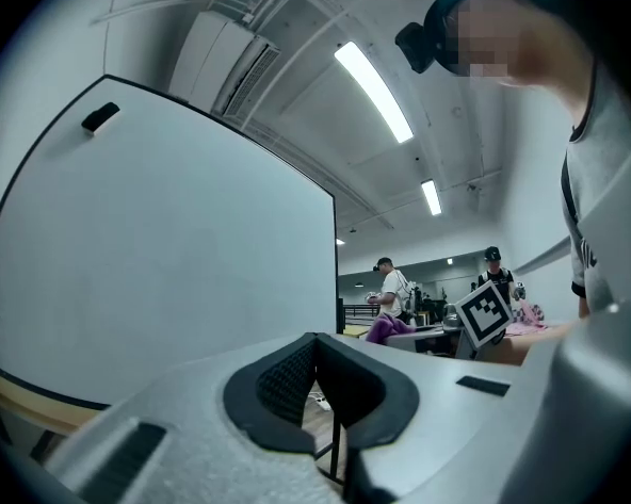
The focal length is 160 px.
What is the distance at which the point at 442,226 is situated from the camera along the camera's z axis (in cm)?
380.1

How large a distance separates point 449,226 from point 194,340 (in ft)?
17.337

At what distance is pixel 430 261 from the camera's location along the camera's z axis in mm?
4065

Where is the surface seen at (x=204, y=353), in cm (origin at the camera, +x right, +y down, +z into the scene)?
(-27.1, 24.7, 30.5)

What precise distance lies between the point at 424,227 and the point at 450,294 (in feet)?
6.992

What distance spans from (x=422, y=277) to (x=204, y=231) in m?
5.524

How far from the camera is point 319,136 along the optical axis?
216.8cm

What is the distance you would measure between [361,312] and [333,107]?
4936 millimetres

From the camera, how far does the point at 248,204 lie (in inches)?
19.37

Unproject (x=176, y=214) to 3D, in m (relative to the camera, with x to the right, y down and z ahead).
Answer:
(-0.349, -0.096, 0.324)

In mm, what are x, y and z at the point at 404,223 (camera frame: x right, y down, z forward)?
(2721, -888, 4545)

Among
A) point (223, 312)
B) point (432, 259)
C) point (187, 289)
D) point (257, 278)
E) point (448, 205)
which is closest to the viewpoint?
point (187, 289)

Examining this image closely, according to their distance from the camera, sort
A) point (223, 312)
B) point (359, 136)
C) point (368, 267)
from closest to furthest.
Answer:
point (223, 312) → point (359, 136) → point (368, 267)

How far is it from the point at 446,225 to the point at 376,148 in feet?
10.254

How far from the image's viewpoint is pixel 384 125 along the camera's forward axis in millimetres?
1871

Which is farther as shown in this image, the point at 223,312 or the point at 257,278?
the point at 257,278

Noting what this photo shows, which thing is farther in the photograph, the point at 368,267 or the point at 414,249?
the point at 368,267

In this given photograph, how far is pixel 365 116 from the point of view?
1791 millimetres

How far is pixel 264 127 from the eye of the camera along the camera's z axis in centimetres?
194.9

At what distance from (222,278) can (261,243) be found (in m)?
0.167

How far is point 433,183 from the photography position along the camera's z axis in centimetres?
212.1

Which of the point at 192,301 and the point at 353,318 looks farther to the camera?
the point at 353,318

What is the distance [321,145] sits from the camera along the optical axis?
2.319m
